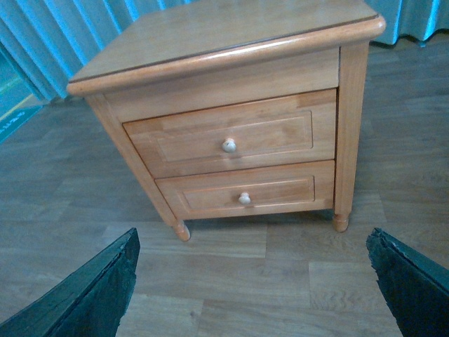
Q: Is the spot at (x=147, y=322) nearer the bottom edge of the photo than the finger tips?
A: yes
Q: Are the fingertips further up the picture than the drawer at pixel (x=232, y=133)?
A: no
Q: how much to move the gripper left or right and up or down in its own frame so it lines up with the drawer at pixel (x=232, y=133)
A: 0.1 inches right, then 4.6 inches down
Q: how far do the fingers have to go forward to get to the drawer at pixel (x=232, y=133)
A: 14.9 inches
